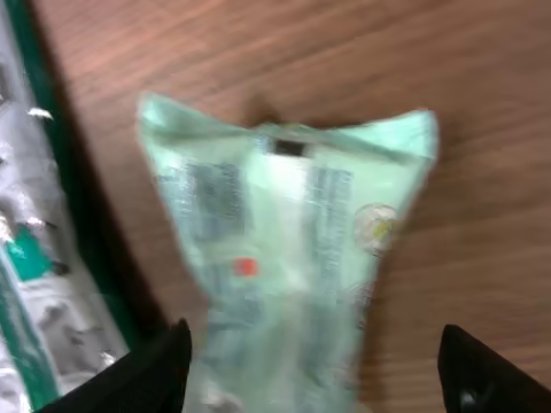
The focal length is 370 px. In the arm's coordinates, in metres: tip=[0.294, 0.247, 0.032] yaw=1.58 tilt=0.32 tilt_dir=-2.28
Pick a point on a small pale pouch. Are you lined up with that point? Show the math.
Small pale pouch: pixel (285, 231)
Where the gripper would land: (321, 325)
Offset right in the image ≈ -0.011 m
Offset up in the image ≈ 0.026 m
Image right, in the arm's axes = (cos(yaw), sin(yaw)) = (cos(1.58), sin(1.58)) = (-0.009, 1.000)
Image up, in the arm's axes = (-sin(yaw), cos(yaw)) = (-1.000, -0.009)
Move = offset right × image right + offset up × image up = -0.011 × (-0.009, 1.000) + 0.026 × (-1.000, -0.009) = (-0.026, -0.011) m
New position = tip + move = (0.294, 0.247) + (-0.026, -0.011) = (0.268, 0.236) m
Length of the move = √((-0.026)² + (-0.011)²) = 0.028 m
Lined up (within 0.02 m)? 0.028 ≥ 0.02, so no
